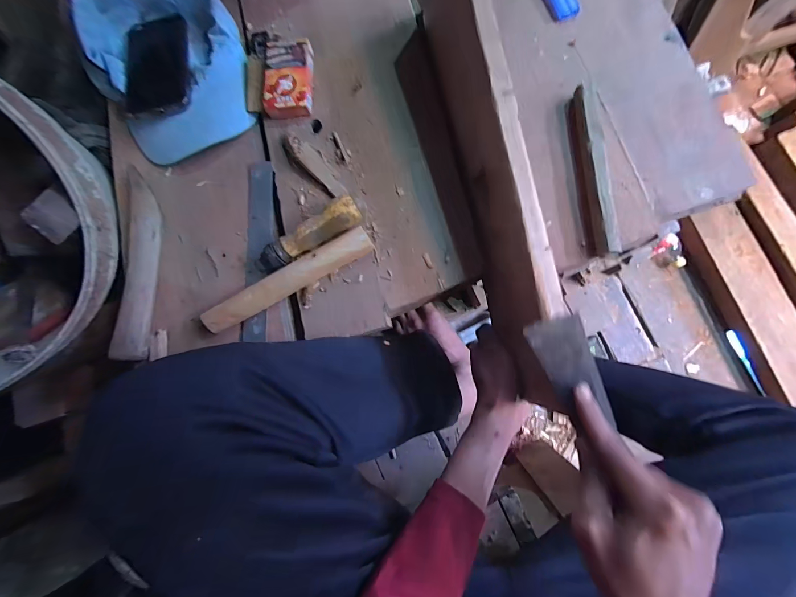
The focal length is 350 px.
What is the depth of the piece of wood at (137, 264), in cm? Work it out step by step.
Endpoints: (147, 184), (128, 361)
True size ≈ 20.7 cm
Size in the image = √((147 - 128)² + (361 - 184)²) = 178 px
Depth = focal length × true size / size in the image = 350 × 20.7 / 178 = 40.7 cm
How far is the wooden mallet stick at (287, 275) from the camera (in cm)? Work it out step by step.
Endpoints: (203, 326), (369, 237)
True size ≈ 20.9 cm
Size in the image = √((369 - 203)² + (326 - 237)²) = 188 px
Depth = focal length × true size / size in the image = 350 × 20.9 / 188 = 38.9 cm
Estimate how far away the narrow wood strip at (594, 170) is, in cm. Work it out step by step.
Endpoints: (579, 85), (604, 256)
True size ≈ 18.4 cm
Size in the image = √((604 - 579)² + (256 - 85)²) = 173 px
Depth = focal length × true size / size in the image = 350 × 18.4 / 173 = 37.2 cm
